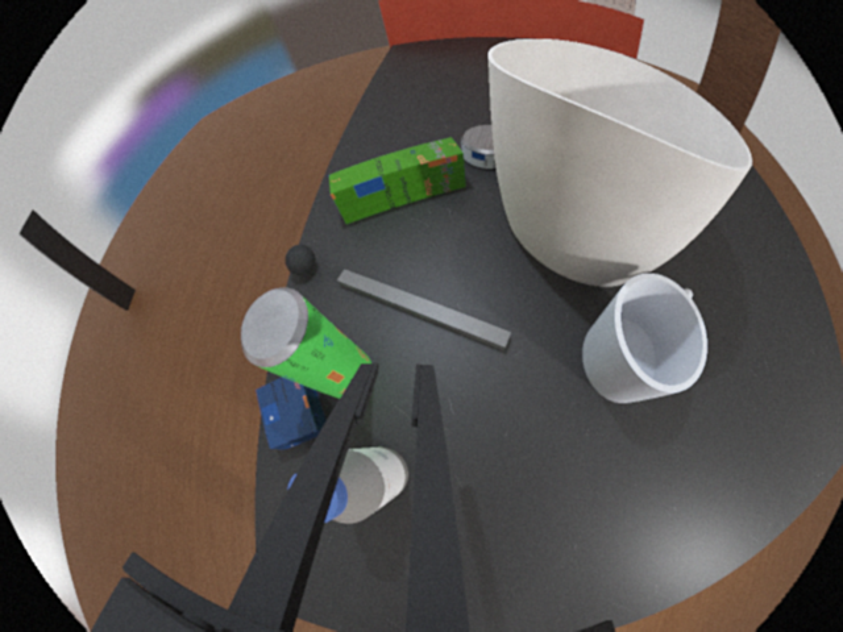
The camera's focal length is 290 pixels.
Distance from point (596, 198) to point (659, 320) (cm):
15.0 cm
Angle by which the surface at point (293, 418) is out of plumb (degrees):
90 degrees
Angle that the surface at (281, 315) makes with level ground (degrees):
0 degrees
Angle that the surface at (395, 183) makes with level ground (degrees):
90 degrees
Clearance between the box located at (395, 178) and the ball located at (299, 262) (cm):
6.0 cm
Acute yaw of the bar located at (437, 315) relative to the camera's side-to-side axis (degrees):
27 degrees
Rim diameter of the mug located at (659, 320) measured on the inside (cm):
9.0 cm
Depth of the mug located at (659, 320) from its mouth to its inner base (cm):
7.4 cm
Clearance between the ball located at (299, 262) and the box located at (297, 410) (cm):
12.1 cm
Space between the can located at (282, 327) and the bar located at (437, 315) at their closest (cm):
5.7 cm
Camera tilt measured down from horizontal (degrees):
64 degrees
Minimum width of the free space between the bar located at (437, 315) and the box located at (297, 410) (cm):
10.4 cm
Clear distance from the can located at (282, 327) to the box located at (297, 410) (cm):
1.3 cm
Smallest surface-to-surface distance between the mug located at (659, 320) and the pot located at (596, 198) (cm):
1.5 cm
